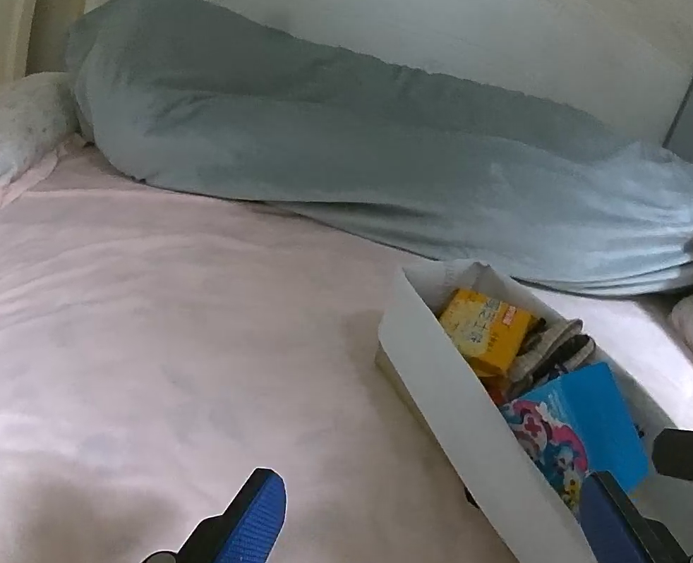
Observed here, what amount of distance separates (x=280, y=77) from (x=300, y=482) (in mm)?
670

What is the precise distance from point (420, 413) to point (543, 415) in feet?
0.410

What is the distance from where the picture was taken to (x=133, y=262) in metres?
0.453

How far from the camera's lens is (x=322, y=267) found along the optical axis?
51.8 cm

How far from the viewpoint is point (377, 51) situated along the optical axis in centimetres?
107.3

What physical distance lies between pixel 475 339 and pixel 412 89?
0.613 m

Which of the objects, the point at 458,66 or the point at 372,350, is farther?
the point at 458,66

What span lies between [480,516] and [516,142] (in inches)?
19.90

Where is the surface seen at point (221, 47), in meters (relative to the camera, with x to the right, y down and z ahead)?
(-0.233, -0.413, 0.669)

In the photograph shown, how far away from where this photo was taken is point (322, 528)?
24.6 centimetres

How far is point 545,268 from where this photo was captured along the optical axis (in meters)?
0.566

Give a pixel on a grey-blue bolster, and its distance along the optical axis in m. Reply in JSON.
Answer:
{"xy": [367, 161], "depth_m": 0.566}

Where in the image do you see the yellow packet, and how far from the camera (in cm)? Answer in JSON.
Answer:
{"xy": [487, 327], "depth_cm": 33.9}

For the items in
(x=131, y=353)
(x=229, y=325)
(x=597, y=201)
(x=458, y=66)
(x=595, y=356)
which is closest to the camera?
(x=595, y=356)

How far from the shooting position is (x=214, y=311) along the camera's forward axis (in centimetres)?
41.0

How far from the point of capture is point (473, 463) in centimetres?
25.5

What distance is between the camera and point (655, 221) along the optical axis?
55.3cm

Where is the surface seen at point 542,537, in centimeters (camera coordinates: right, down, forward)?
(10.7, 14.3, 19.6)

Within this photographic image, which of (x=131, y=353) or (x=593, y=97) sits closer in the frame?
(x=131, y=353)
